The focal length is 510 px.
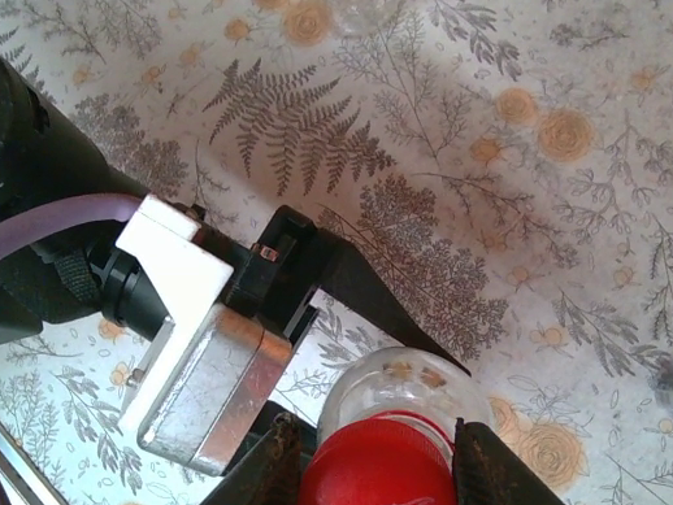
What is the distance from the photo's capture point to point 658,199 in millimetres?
332

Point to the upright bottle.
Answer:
[398,377]

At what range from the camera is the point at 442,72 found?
379 mm

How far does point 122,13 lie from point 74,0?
0.158ft

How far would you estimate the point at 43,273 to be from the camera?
6.72 inches

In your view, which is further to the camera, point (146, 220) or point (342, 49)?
point (342, 49)

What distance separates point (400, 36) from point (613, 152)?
17.8 cm

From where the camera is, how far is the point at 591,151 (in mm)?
347

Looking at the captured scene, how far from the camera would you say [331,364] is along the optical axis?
1.155ft

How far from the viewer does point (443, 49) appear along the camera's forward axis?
0.382m

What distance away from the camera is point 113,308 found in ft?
0.669

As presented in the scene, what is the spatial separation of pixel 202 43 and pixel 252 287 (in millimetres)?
345

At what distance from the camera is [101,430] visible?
374 millimetres

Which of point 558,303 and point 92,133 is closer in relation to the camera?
point 558,303

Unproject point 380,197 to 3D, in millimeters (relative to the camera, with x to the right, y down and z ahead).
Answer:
(32, -39, 369)

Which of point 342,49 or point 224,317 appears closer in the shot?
point 224,317

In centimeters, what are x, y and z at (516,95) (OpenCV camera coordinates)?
(13.1, -11.4, 36.5)

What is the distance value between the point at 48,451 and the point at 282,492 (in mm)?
381
